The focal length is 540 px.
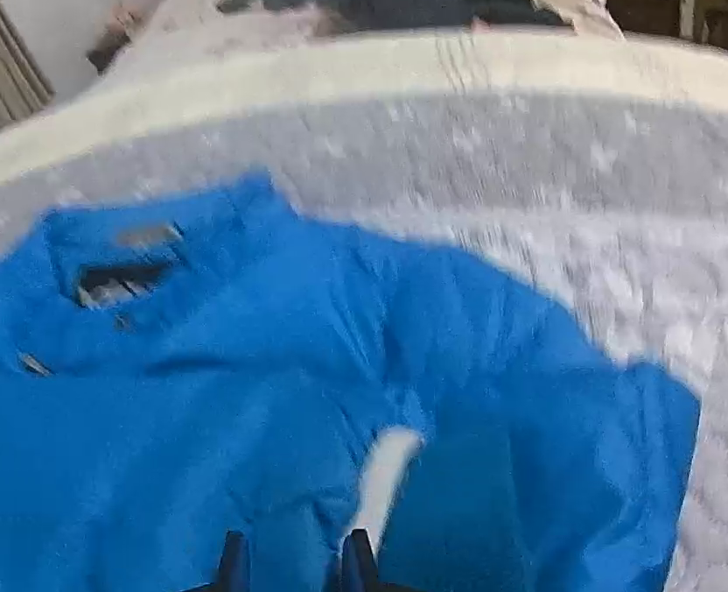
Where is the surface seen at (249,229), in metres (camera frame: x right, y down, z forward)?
(-0.049, -0.030, 0.233)

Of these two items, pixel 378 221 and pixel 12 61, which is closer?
pixel 378 221

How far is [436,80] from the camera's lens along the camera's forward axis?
360 mm

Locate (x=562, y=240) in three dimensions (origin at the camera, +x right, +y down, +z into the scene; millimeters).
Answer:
(89, -28, 231)

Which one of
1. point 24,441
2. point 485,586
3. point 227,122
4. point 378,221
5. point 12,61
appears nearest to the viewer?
point 485,586

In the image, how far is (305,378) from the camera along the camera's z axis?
16.2 cm

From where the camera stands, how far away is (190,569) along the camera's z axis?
11.6 centimetres

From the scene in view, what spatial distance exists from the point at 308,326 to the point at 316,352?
1.2cm

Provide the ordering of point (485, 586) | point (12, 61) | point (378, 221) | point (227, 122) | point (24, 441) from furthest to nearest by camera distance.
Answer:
point (12, 61)
point (227, 122)
point (378, 221)
point (24, 441)
point (485, 586)

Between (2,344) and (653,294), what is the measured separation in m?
0.305

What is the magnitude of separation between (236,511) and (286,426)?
2.8 centimetres

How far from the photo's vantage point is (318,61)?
0.425 meters

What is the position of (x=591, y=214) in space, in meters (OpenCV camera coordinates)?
(0.108, -0.042, 0.240)

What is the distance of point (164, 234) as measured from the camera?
261 mm

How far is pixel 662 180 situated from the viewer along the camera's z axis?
255mm

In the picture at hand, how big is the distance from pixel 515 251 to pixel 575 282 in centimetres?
3.0

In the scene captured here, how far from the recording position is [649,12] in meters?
1.655

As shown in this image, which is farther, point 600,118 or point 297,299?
point 600,118

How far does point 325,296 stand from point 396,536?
0.333ft

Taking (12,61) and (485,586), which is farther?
(12,61)

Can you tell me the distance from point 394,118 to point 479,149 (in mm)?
63

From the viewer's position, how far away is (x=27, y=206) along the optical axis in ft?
1.132

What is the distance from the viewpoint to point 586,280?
213 millimetres
